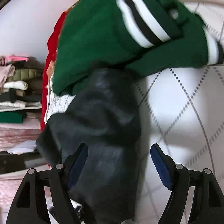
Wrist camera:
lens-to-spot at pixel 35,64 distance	127.7 centimeters
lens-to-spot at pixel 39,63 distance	129.3 centimeters
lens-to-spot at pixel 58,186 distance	4.4 centimeters
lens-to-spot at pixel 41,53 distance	105.7 centimeters
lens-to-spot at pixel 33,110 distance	119.0 centimeters
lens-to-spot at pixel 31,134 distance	131.8 centimeters
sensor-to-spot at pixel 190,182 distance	4.3 centimeters
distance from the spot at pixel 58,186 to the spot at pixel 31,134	180.7 centimeters
